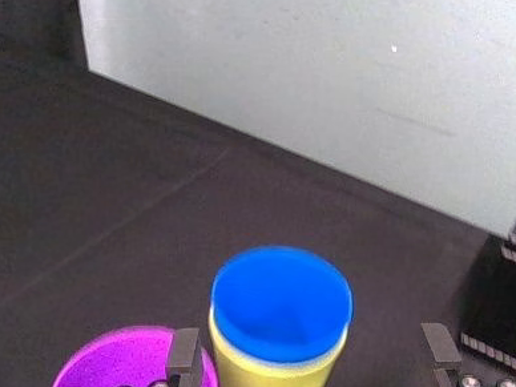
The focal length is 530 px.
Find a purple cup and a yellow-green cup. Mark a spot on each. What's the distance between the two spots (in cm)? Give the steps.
Purple cup: at (128, 357), depth ≈ 22.9 cm
Yellow-green cup: at (281, 310), depth ≈ 25.7 cm
Gap across the image ≈ 6.9 cm
Depth gap = 25.7 − 22.9 = 2.8 cm
Total distance = √(gap across the image² + depth gap²) = √(6.9² + 2.8²) = 7.4 cm
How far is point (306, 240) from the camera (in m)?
0.42
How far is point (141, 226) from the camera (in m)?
0.41
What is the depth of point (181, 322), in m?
0.34
